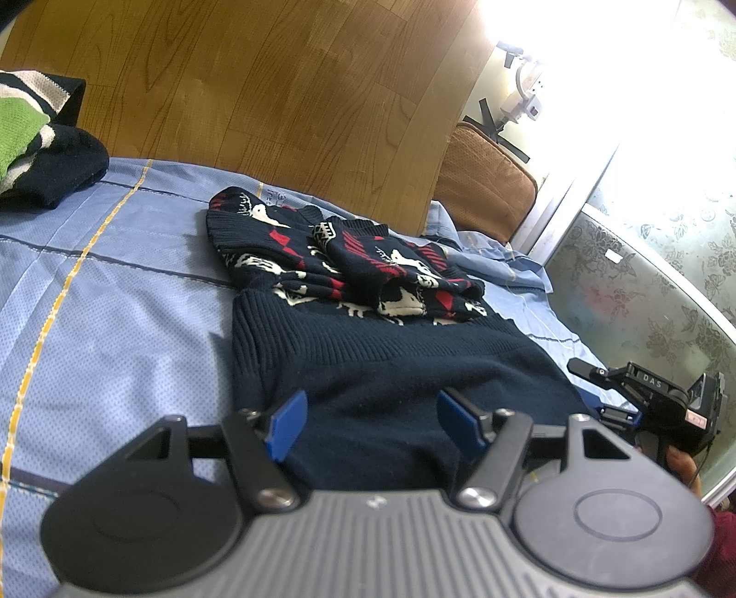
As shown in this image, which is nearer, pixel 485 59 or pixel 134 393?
pixel 134 393

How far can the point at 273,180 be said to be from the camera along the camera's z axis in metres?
0.464

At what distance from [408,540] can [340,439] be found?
0.099m

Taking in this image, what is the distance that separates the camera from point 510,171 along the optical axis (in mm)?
672

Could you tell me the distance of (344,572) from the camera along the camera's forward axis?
0.043m

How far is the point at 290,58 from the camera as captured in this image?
37.1 cm

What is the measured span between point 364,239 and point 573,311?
0.580 meters

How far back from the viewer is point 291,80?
0.392 m

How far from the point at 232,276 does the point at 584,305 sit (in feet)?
2.379

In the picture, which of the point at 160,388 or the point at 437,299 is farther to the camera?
the point at 437,299

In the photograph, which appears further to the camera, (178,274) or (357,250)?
(357,250)

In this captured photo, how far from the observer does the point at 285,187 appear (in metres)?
0.479

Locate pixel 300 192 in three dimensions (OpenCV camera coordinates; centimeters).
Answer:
(-11.5, -17.9, 49.3)

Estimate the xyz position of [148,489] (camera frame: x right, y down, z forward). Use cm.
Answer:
(-4.8, 3.7, 5.4)

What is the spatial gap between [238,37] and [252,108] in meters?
0.110

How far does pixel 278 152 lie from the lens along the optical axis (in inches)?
17.54

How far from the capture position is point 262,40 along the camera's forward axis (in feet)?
1.108

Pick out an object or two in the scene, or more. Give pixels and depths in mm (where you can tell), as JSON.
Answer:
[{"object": "bed sheet", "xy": [115, 322], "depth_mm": 156}, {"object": "blue bedsheet", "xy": [115, 294], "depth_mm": 171}, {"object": "navy sweater", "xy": [391, 368]}]
